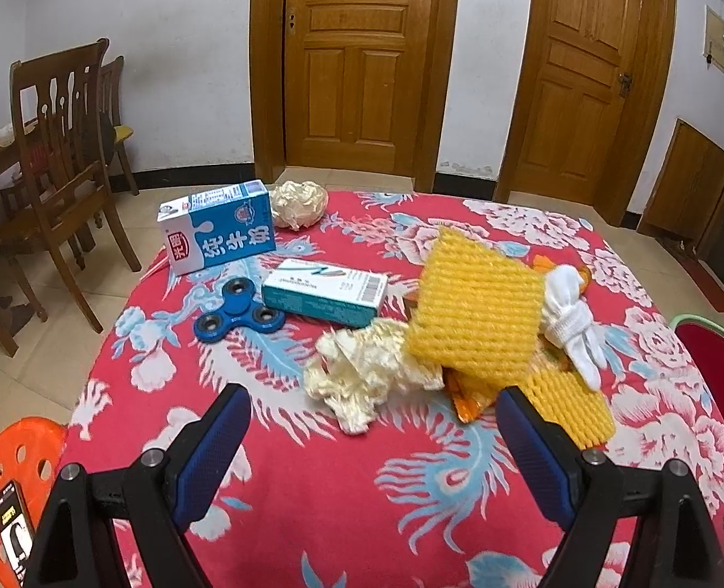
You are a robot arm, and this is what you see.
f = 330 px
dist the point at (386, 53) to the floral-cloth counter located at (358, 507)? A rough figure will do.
The point at (386, 53) and the floral-cloth counter located at (358, 507) are 1896 mm apart.

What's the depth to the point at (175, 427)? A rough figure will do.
The point at (175, 427) is at a depth of 179 mm.

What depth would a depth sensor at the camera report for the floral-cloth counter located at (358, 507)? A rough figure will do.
The picture puts the floral-cloth counter located at (358, 507) at a depth of 152 mm.

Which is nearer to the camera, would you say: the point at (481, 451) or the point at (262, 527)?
Between the point at (481, 451) and the point at (262, 527), the one that comes first in depth is the point at (262, 527).

